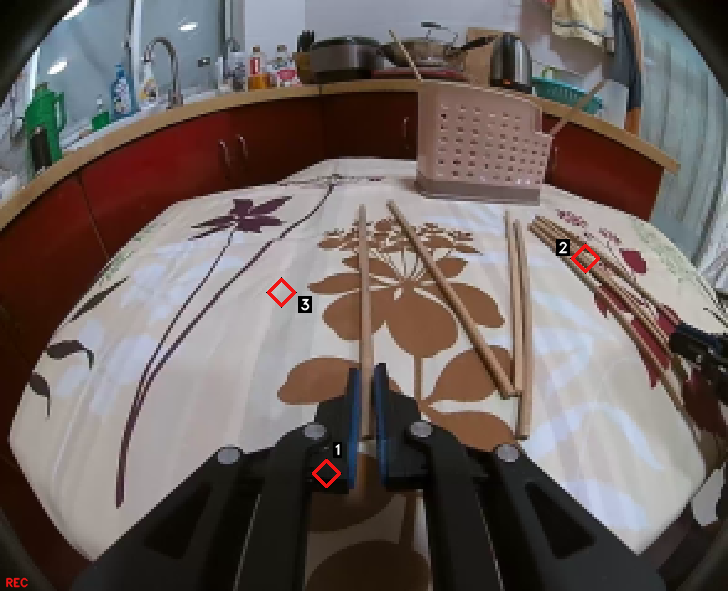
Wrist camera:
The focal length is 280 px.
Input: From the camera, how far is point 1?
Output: 6.3 cm.
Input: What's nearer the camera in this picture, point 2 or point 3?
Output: Point 3.
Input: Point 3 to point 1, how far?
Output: 14.5 cm.
